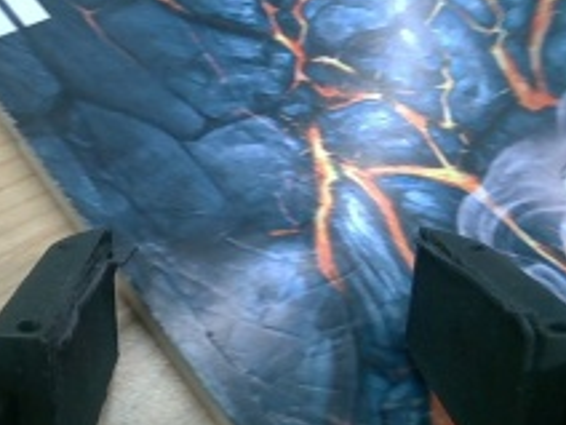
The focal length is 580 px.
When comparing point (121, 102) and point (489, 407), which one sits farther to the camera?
point (121, 102)

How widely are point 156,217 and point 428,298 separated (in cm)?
5.3

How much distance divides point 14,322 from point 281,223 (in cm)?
6.5

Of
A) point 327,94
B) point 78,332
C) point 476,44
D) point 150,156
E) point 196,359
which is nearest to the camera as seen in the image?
point 78,332

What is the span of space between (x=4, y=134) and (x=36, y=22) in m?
0.030

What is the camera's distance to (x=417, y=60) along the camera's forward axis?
15.7cm

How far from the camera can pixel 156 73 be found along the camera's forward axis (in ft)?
0.441

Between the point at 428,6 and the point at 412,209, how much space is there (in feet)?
0.232

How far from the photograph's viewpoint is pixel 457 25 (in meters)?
0.168

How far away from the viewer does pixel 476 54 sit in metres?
0.163

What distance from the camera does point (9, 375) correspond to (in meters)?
0.061

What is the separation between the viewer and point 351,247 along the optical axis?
4.73 inches

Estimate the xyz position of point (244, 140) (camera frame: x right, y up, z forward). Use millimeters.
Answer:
(-9, 16, 129)

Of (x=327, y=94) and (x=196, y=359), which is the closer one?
(x=196, y=359)

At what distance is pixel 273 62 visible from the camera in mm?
145

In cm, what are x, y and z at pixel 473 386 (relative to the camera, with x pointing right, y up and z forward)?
(2.6, -2.4, 8.2)

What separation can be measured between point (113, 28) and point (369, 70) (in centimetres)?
6.4

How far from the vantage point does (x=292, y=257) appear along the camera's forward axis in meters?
0.116

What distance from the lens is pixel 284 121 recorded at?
13.5 centimetres

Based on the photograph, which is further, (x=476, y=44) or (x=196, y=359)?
(x=476, y=44)

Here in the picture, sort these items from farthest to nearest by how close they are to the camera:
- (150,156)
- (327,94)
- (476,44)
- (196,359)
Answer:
(476,44) → (327,94) → (150,156) → (196,359)

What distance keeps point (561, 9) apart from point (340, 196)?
9.9 centimetres

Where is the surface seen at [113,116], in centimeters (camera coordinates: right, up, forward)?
(-3.7, 2.1, 12.5)
